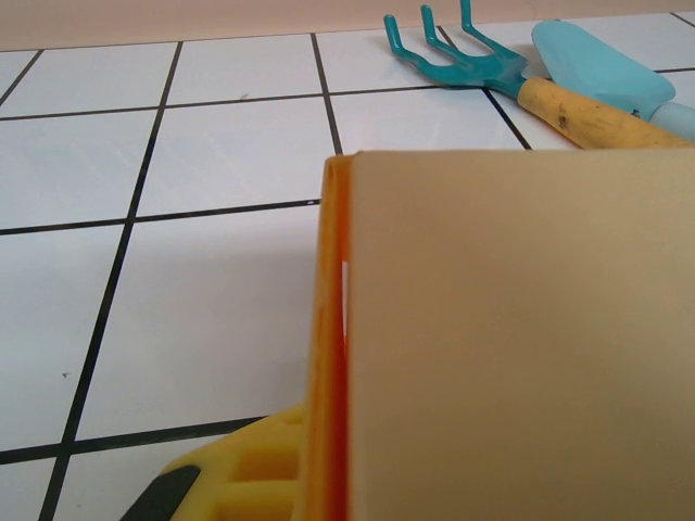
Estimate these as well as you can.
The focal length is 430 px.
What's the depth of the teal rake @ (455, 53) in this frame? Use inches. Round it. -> 11 in
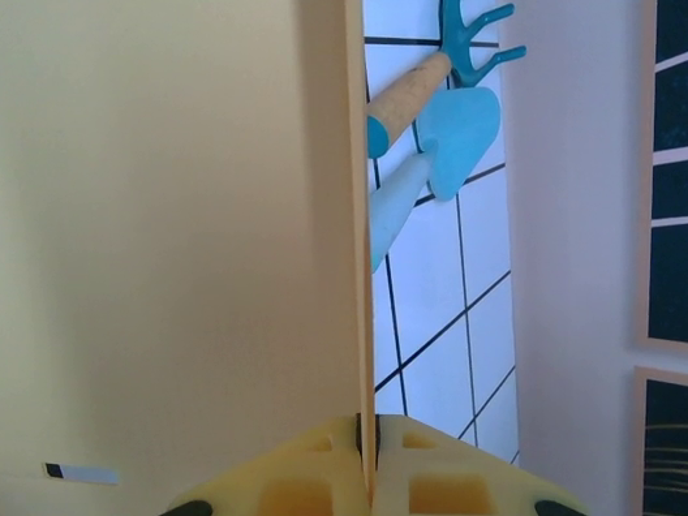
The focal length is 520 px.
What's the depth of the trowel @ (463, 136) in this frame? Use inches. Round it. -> 14 in
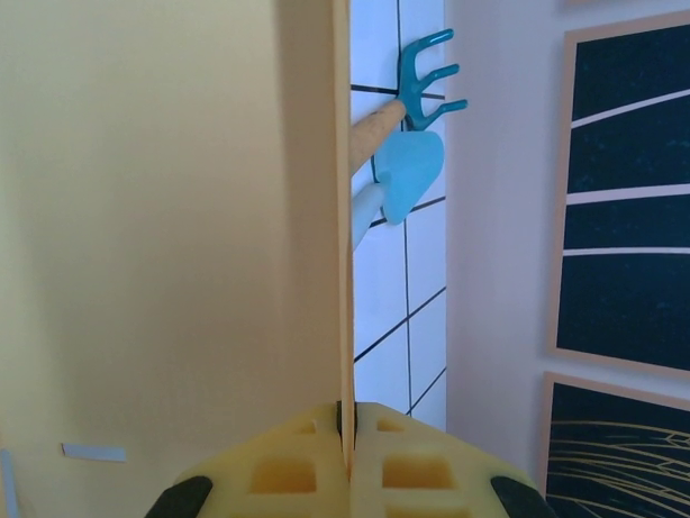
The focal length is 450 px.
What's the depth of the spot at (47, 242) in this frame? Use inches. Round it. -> 6 in
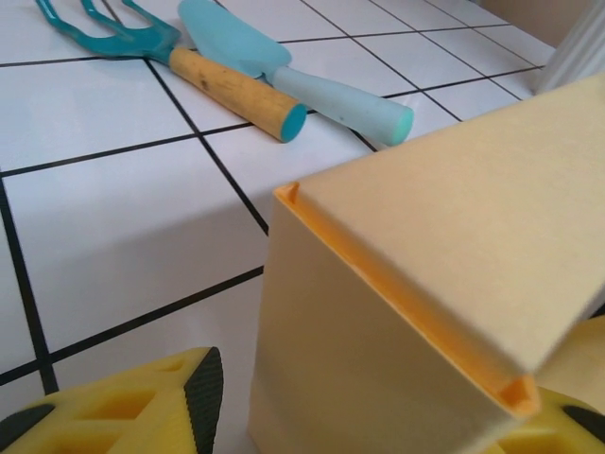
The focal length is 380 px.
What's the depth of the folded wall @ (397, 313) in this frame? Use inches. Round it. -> 2 in
